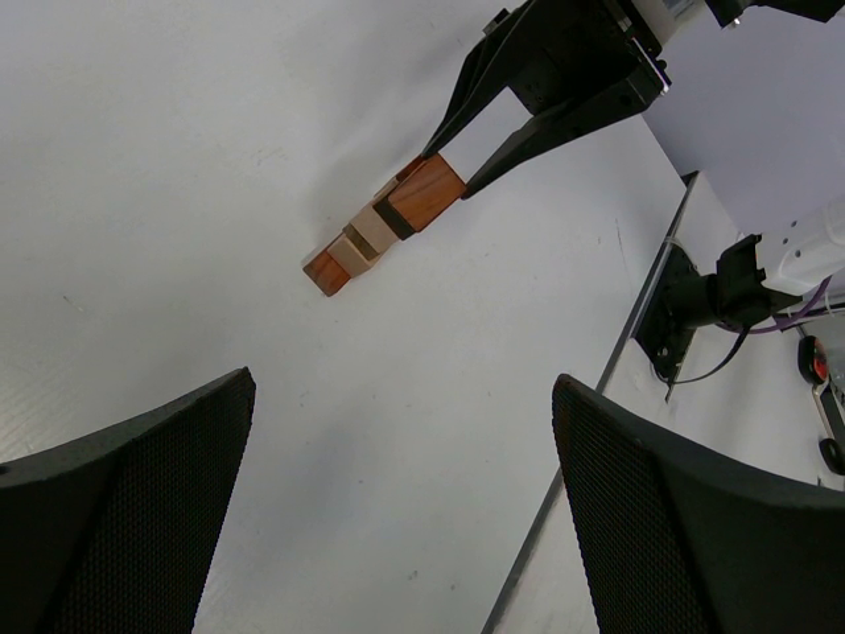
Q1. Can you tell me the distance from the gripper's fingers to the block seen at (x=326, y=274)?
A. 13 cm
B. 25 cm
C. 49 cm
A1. B. 25 cm

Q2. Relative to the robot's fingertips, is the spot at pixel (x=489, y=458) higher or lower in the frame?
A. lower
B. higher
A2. A. lower

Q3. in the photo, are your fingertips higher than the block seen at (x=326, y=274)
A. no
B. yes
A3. A. no

